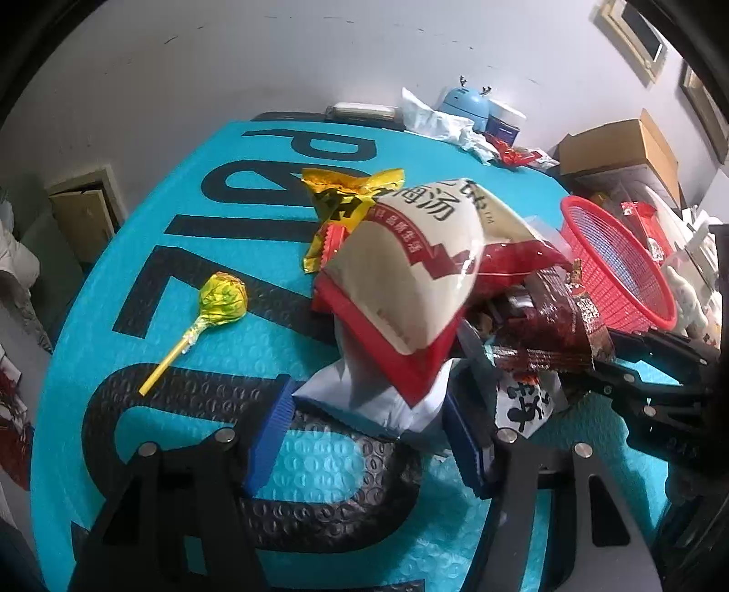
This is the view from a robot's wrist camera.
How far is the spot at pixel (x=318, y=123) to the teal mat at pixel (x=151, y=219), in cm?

The real-world distance between the spot at pixel (x=318, y=123) and the teal mat at pixel (x=151, y=219) is approximately 28.4 cm.

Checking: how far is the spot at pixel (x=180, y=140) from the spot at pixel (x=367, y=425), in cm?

The spot at pixel (x=180, y=140) and the spot at pixel (x=367, y=425) are 63.2 cm apart.

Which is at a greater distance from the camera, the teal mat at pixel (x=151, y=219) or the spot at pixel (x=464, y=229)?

Of the teal mat at pixel (x=151, y=219) and the spot at pixel (x=464, y=229), the one farther from the camera is the teal mat at pixel (x=151, y=219).

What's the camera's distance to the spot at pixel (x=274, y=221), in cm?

The spot at pixel (x=274, y=221) lies at roughly 19.3 cm from the camera.

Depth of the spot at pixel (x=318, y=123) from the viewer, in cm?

The camera sees the spot at pixel (x=318, y=123) at a depth of 34.2 cm.

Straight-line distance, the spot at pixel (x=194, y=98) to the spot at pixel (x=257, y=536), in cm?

The spot at pixel (x=257, y=536) lies at a distance from the spot at pixel (x=194, y=98) of about 63.0 cm.

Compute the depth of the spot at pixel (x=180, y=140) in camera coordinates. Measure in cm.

Seen from the camera, the spot at pixel (x=180, y=140) lies at a depth of 41.2 cm.

